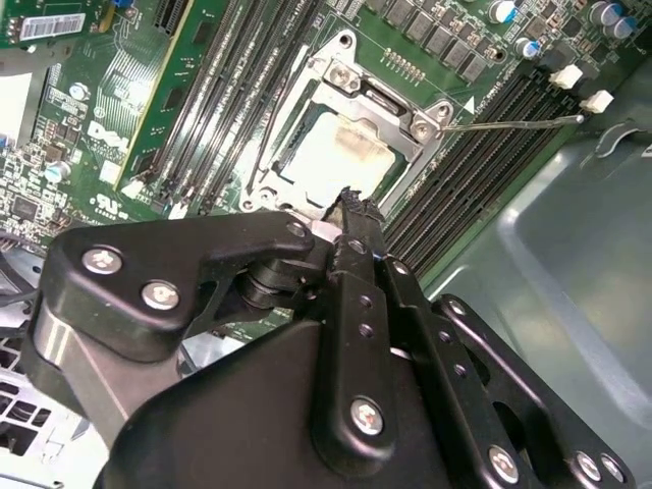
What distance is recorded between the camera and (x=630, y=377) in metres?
0.131

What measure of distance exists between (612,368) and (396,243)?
117 millimetres

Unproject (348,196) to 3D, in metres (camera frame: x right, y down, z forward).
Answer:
(0.010, -0.019, 0.164)

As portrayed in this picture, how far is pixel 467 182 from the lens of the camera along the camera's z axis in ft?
0.689

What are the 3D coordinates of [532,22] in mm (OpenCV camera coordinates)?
(89, -94, 170)

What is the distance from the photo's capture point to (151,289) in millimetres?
69

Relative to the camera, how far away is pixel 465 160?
0.669ft

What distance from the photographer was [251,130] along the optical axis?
194 millimetres

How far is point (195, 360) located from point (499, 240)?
224mm

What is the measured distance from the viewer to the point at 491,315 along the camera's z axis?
0.195m

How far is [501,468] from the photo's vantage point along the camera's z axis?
0.064 m

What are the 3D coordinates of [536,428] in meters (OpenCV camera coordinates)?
(0.047, 0.041, 0.089)

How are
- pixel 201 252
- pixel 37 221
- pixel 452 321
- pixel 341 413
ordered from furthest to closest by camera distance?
pixel 37 221
pixel 452 321
pixel 201 252
pixel 341 413

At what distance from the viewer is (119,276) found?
2.68 inches

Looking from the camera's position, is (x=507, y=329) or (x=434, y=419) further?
(x=507, y=329)

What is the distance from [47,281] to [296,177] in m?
0.144

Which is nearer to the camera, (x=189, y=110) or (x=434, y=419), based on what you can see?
(x=434, y=419)

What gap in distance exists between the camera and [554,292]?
17.1 centimetres

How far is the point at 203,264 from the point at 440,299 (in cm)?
7.3

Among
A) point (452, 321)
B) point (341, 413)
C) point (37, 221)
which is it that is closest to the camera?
point (341, 413)

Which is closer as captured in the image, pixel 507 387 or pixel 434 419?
pixel 434 419

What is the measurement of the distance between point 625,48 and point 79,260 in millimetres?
225

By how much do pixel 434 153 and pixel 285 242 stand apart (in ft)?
0.410
